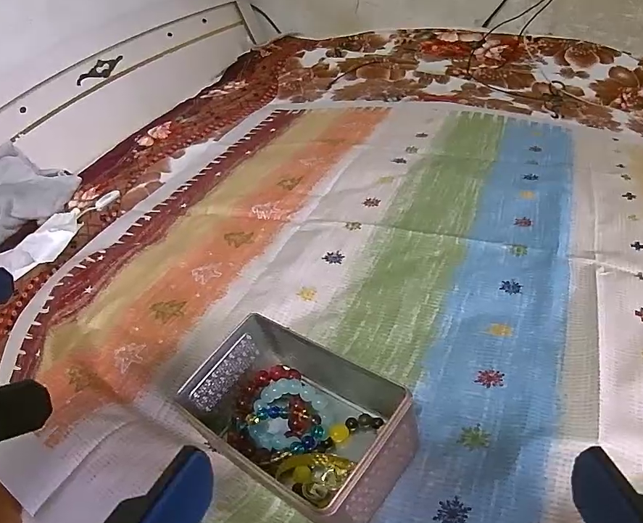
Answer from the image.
camera distance the spot at (192, 120) minus the spot at (122, 330) ... 548mm
camera distance the spot at (161, 33) minus the spot at (528, 402) ... 826mm
camera distance the spot at (392, 255) minus the spot at (523, 370) ... 155mm
viewer distance to the spot at (533, 206) ... 505mm
